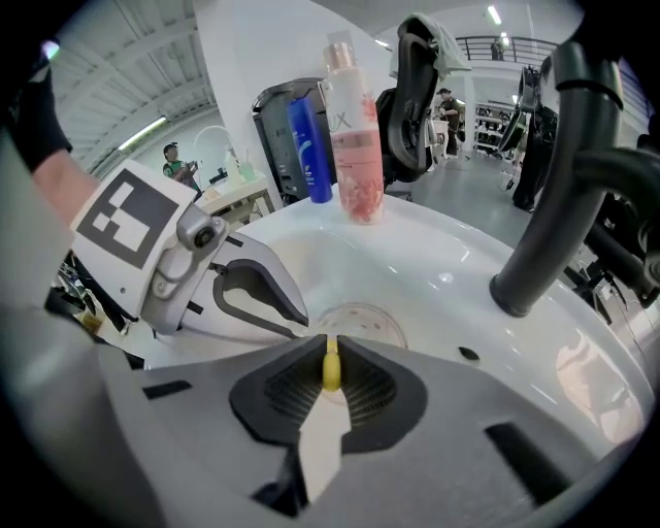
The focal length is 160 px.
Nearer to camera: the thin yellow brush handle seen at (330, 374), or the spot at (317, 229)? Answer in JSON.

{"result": "thin yellow brush handle seen at (330, 374)"}

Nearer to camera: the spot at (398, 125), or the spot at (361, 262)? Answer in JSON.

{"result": "spot at (361, 262)"}

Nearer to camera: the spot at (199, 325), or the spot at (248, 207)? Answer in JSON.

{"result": "spot at (199, 325)"}

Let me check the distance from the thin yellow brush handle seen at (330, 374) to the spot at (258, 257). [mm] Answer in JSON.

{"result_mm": 113}

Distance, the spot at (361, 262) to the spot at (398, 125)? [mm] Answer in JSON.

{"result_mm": 774}

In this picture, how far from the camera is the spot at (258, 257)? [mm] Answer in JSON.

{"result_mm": 134}

